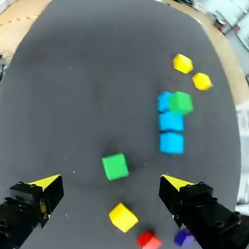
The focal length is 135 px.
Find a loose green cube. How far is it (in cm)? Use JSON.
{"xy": [114, 166], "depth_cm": 18.1}
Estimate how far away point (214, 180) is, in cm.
24.4
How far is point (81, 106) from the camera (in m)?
0.22
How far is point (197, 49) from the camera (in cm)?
32.8
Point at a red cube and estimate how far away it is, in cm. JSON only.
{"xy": [149, 240], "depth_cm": 16.9}
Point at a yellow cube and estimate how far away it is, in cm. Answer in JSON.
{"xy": [123, 216], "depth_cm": 16.7}
